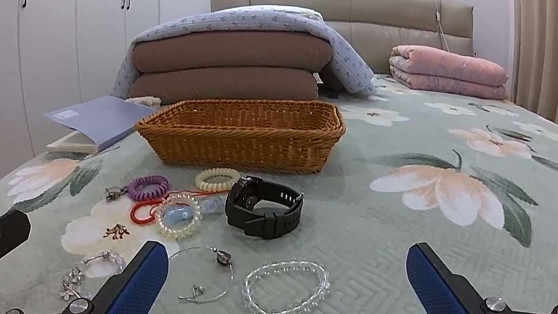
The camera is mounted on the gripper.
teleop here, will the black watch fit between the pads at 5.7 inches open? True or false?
true
